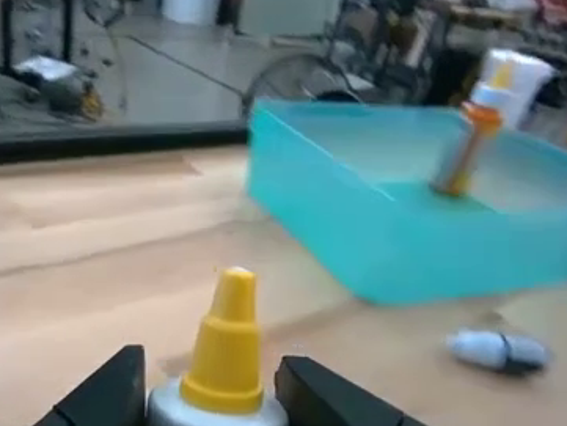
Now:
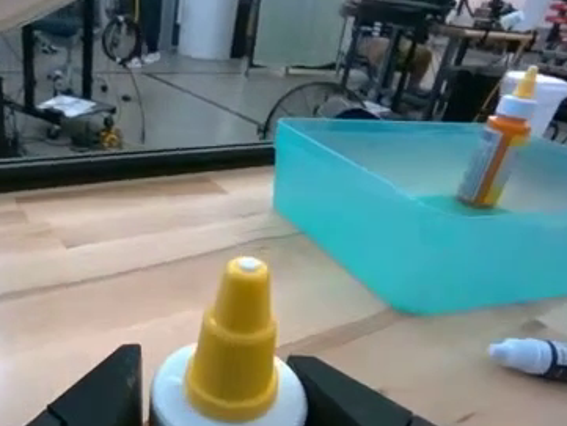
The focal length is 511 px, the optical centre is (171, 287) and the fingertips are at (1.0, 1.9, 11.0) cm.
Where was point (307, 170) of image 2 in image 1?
[281, 157]
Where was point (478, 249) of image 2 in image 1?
[442, 243]
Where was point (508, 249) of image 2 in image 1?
[471, 243]
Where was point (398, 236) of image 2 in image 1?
[365, 229]
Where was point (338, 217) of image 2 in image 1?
[308, 206]
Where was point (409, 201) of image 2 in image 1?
[380, 195]
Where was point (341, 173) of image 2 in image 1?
[315, 162]
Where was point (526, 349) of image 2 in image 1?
[481, 343]
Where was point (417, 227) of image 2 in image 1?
[385, 219]
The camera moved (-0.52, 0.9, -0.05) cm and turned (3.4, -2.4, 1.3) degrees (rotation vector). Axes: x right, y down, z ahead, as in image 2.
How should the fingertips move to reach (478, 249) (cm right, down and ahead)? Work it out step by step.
Same point in image 1: (442, 243)
Lens distortion: small
Corrected for the turn = (442, 243) rotated by (-3.4, 2.4, -1.3) degrees = (468, 266)
Shift in y = 266 − 249 = 17 px
Pixels from centre = 266 − 287 = -21 px
Depth = (focal length × move down − pixels from centre × move ahead) ÷ shift = (511 × 0.9 − (-21) × (-0.05)) ÷ 17 = (459.9 − 1.05) ÷ 17 = 458.85 ÷ 17 = 27.0 cm
Right of the camera ≈ 16.4 cm
Down from the camera ≈ -2.0 cm
From the fingertips = (right, down, depth) − fingertips = (16.4, -2.0, 27.0) − (1.0, 1.9, 11.0) = (15.4, -3.9, 16.0) cm
Would the fingertips close on that exact spot? no
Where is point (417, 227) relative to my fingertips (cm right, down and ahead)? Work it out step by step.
Same point in image 1: (385, 219)
Lens distortion: small
Corrected for the turn = (385, 219) rotated by (-3.4, 2.4, -1.3) degrees = (408, 244)
Shift in y = 244 − 227 = 17 px
Pixels from centre = 244 − 287 = -43 px
Depth = (focal length × move down − pixels from centre × move ahead) ÷ shift = (511 × 0.9 − (-43) × (-0.05)) ÷ 17 = (459.9 − 2.15) ÷ 17 = 457.75 ÷ 17 = 26.9 cm
Right of the camera = (x − centre x) × depth ÷ focal length = (417 − 171) × 26.9 ÷ 511 = 12.9 cm
Down from the camera = (y − centre y) × depth ÷ focal length = (227 − 287) × 26.9 ÷ 511 = -3.2 cm
From the fingertips = (right, down, depth) − fingertips = (12.9, -3.2, 26.9) − (1.0, 1.9, 11.0) = (11.9, -5.1, 15.9) cm
Would the fingertips close on that exact spot? no
